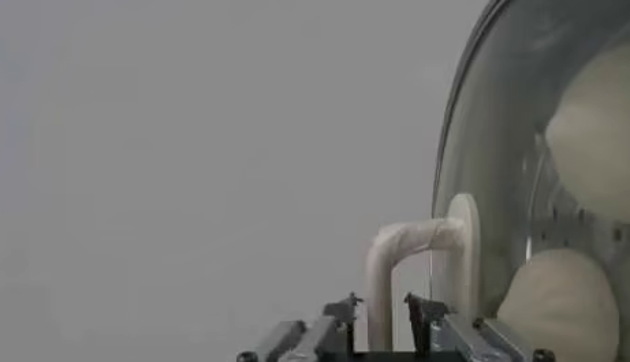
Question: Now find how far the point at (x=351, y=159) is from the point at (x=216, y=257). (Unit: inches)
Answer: 7.3

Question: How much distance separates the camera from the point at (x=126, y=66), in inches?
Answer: 21.2

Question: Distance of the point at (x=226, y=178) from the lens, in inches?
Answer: 20.3

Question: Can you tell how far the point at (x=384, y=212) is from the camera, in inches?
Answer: 20.0

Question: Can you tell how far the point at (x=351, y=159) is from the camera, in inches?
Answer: 20.4

